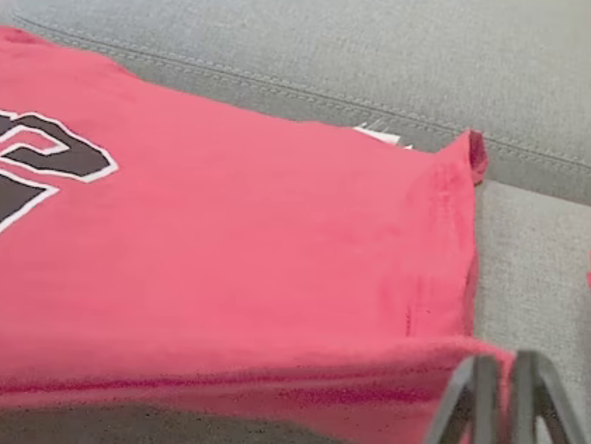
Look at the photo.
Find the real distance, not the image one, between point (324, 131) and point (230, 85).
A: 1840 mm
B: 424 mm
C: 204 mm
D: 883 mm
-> C
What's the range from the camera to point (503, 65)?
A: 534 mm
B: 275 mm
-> A
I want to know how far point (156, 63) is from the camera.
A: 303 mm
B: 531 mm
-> B
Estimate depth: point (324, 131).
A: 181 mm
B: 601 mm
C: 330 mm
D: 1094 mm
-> C
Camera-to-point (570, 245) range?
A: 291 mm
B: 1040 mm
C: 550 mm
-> A
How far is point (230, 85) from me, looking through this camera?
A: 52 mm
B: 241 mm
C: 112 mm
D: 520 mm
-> D
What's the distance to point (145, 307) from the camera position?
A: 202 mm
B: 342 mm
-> A
